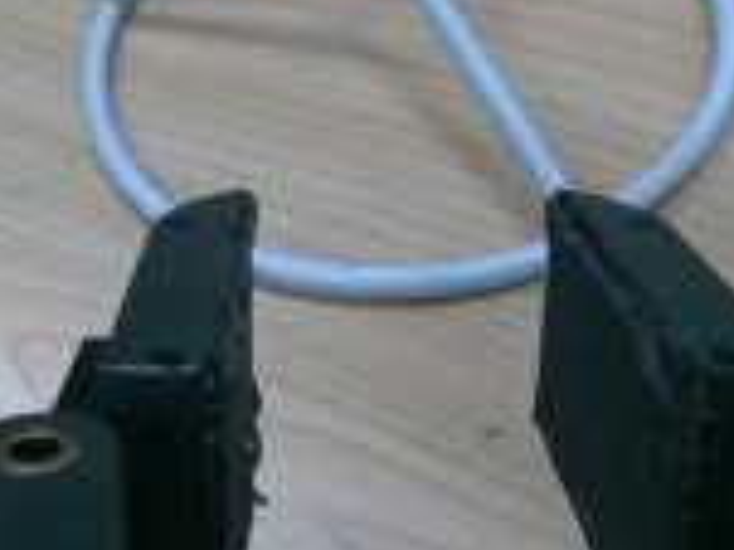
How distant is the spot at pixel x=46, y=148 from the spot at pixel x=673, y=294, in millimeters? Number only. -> 160
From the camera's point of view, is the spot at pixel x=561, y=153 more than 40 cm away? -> nope
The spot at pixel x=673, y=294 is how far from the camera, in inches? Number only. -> 3.3
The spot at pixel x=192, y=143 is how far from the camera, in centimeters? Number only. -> 21.0
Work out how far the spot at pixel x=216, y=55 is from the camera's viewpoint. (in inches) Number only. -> 8.9
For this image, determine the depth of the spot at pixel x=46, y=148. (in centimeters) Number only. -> 21.4
